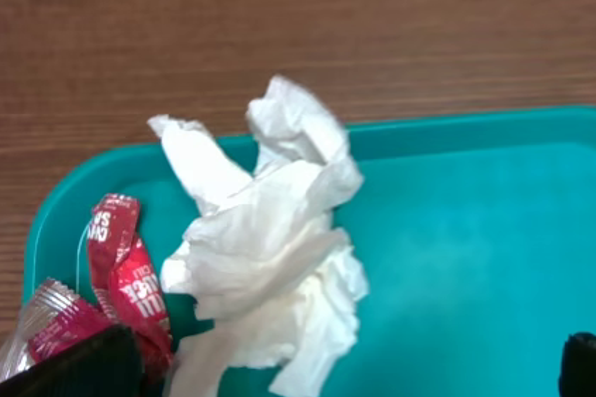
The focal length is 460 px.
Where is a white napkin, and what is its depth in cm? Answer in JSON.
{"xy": [264, 263], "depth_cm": 16.8}
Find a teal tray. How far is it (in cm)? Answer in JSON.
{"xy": [517, 217], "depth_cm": 22.4}
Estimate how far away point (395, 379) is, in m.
0.21
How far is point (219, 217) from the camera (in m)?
0.16
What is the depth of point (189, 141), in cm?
18.6
